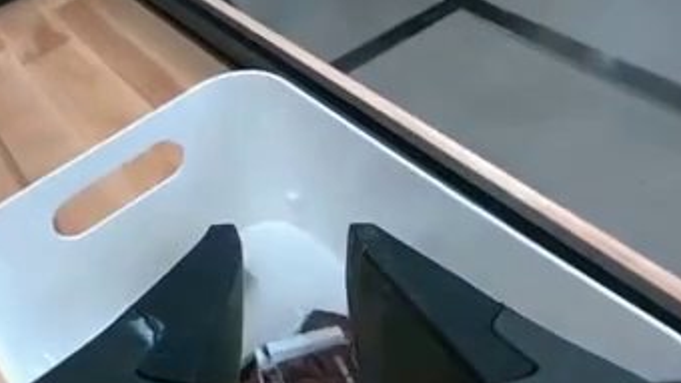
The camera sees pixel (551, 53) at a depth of 67 in.
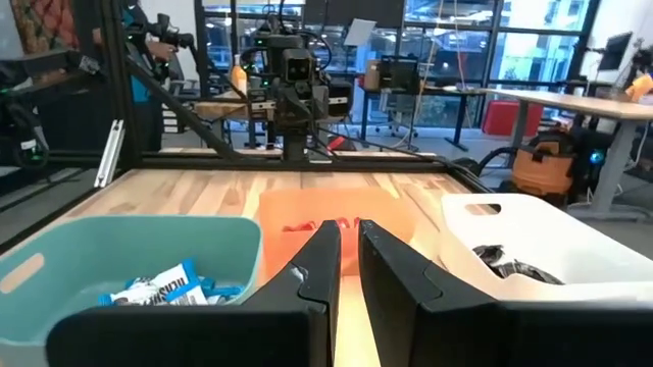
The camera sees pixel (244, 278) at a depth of 14 in.
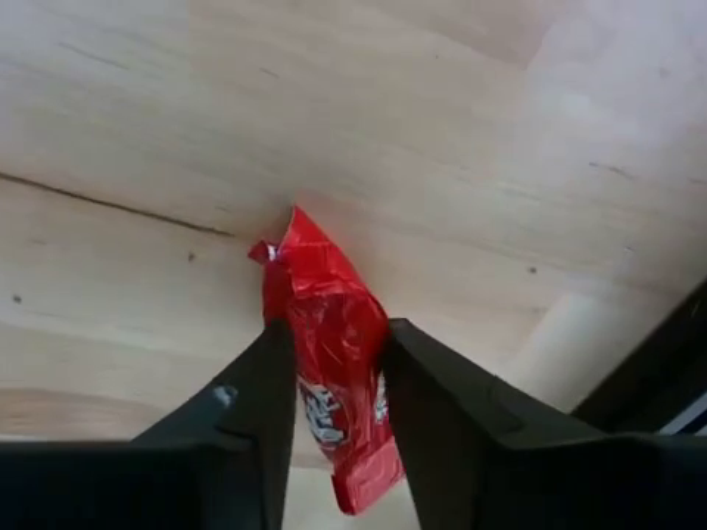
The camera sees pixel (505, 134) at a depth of 4 in.
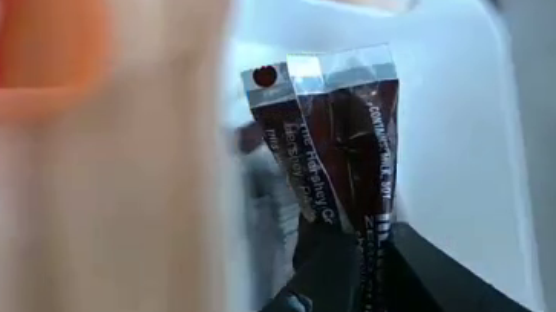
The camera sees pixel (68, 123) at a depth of 9 in.
